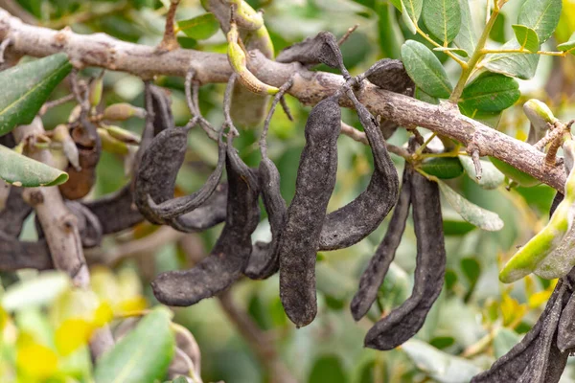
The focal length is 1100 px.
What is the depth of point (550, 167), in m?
0.607
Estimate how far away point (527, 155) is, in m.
0.613
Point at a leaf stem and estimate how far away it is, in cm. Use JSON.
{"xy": [474, 56], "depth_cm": 64.0}
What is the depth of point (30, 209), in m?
0.801
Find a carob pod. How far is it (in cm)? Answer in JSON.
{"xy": [309, 213], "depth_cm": 60.4}
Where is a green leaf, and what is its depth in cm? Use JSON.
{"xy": [471, 210], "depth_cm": 69.8}
